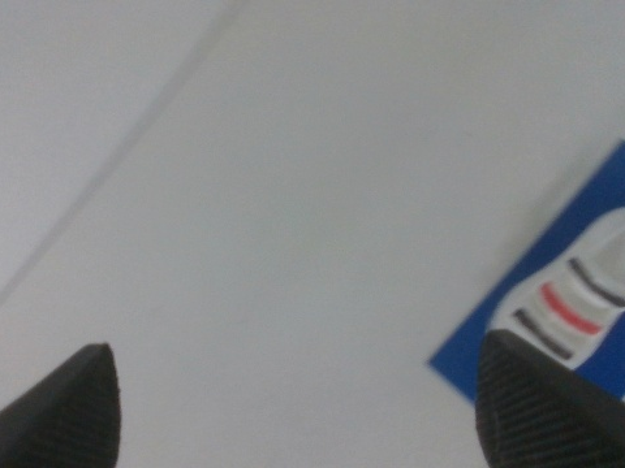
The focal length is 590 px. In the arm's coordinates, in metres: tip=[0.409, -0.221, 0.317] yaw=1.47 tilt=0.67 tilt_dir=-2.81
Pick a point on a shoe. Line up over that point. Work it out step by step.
Shoe: pixel (577, 293)
Going straight down, the gripper lands at: (439, 366)
Error right in the picture ≈ 0.086 m
Error up in the picture ≈ 0.040 m
Picture right, in the arm's axes = (cos(yaw), sin(yaw)) = (cos(1.47), sin(1.47)) = (0.101, 0.995)
Picture up, in the arm's axes = (-sin(yaw), cos(yaw)) = (-0.995, 0.101)
Move = error right × picture right + error up × picture up = 0.086 × (0.101, 0.995) + 0.040 × (-0.995, 0.101) = (-0.031, 0.090) m
Goal = tip + move = (0.409, -0.221) + (-0.031, 0.090) = (0.378, -0.131) m
Length of the move = √((-0.031)² + 0.090²) = 0.095 m
Lined up before the move (within 0.02 m)? 0.095 ≥ 0.02, so no
